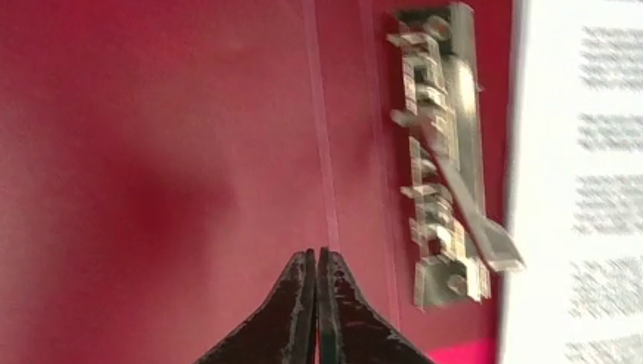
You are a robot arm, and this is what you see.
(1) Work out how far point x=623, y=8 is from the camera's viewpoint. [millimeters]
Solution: 226 millimeters.
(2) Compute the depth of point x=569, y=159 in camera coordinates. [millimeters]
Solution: 228 millimeters.
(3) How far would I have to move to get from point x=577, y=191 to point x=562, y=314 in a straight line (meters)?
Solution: 0.046 meters.
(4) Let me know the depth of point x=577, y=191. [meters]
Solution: 0.231 meters.
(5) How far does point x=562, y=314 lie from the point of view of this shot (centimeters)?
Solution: 23.7 centimeters.
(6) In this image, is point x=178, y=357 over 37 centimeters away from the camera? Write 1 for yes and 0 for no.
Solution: 0
